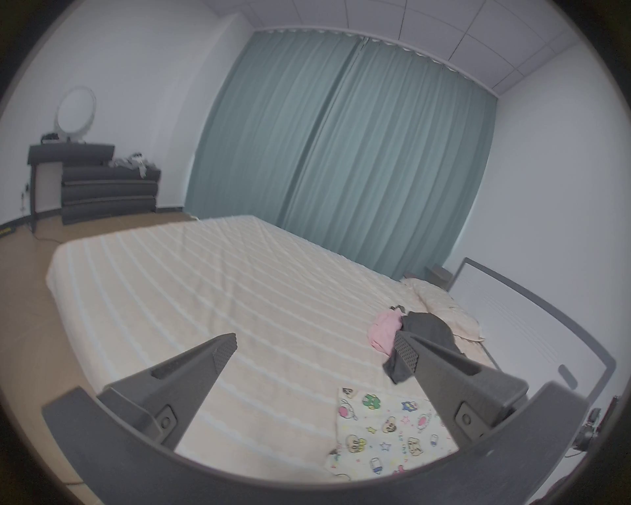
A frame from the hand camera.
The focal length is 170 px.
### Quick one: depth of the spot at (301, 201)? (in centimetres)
approximately 165.4 centimetres

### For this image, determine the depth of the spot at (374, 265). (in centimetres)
approximately 165.3 centimetres

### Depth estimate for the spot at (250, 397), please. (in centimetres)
approximately 26.2 centimetres

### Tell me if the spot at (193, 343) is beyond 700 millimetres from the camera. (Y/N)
N

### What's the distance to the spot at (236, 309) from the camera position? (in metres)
approximately 0.470 metres

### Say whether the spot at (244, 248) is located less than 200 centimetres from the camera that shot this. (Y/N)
Y

